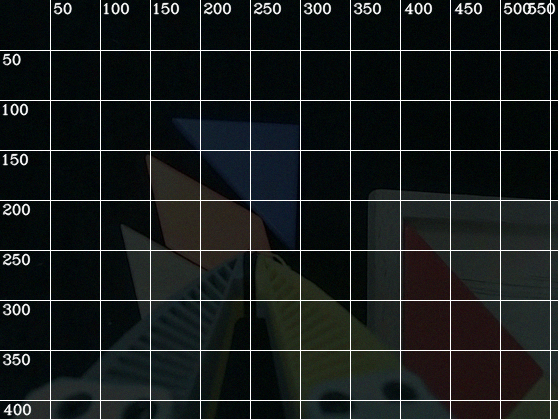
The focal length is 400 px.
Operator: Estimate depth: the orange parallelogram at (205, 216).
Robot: Its depth is about 14.2 centimetres.
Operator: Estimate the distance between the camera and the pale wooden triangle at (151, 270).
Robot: About 14.1 centimetres.
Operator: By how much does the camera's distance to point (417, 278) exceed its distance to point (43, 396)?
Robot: By about 7.1 centimetres.
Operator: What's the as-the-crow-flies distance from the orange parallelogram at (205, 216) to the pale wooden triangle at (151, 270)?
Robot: They're about 2.7 centimetres apart.
